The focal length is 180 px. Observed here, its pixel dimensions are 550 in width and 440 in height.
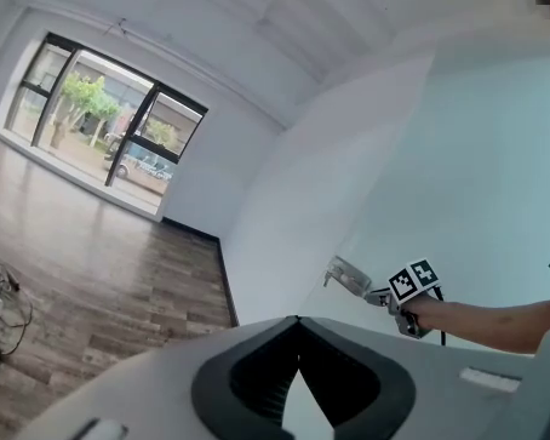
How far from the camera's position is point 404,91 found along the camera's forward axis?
0.78 m

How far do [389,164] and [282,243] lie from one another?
2.555 ft

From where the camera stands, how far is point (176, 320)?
3.867ft

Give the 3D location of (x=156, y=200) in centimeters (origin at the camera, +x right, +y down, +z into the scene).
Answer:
(-177.3, -29.9, 255.7)

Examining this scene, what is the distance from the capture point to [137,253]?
1.61 metres

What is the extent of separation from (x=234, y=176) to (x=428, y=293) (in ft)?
8.56

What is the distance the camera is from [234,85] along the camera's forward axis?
206.6 centimetres

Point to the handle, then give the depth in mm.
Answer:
(347,275), 581 mm

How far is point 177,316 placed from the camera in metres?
1.22

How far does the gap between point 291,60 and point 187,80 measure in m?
1.50

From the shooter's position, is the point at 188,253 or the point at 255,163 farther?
the point at 255,163

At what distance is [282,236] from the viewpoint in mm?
1224

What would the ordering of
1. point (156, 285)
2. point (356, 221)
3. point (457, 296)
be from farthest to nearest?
point (156, 285) → point (356, 221) → point (457, 296)

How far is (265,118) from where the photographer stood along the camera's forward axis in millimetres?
2486

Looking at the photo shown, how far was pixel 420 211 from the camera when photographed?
0.48 metres

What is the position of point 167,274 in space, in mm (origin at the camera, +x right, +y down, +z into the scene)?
(-1028, 504, 1605)

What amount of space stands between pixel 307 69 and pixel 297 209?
97.02 inches

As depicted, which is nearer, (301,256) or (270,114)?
(301,256)
